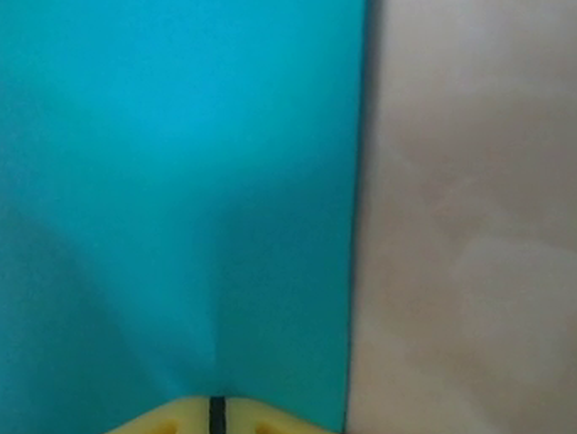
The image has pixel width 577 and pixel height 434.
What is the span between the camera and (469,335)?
0.220 ft

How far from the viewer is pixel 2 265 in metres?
0.131

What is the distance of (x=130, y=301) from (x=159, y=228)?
0.017 meters

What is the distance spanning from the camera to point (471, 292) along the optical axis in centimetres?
6.6

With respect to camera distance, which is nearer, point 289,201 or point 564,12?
point 564,12

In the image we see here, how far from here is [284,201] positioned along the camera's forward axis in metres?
0.075

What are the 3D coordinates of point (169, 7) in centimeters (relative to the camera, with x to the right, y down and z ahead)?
(-1.4, -2.5, 7.7)

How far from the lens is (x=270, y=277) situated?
80 millimetres

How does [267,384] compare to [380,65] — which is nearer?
[380,65]

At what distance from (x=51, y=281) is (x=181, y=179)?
0.157 ft

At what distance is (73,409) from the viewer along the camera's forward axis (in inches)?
5.05

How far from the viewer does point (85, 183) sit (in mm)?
101

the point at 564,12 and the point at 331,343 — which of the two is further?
the point at 331,343

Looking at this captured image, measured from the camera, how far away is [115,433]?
0.079 meters

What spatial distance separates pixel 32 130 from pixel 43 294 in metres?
0.033

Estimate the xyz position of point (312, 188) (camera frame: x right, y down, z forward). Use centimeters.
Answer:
(0.3, -0.3, 7.2)

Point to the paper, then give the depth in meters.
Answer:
(166, 75), 0.081 meters
